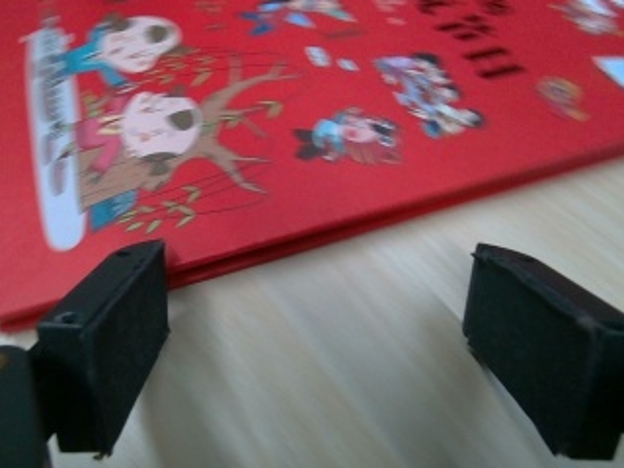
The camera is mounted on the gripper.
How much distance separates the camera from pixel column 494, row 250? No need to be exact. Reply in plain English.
The distance between the lens and pixel column 494, row 250 is 3 inches.
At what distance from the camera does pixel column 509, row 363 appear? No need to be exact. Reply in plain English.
Measured from the camera, pixel column 509, row 363 is 3 inches away.
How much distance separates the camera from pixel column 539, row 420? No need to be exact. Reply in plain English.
Pixel column 539, row 420 sits 3 inches from the camera.
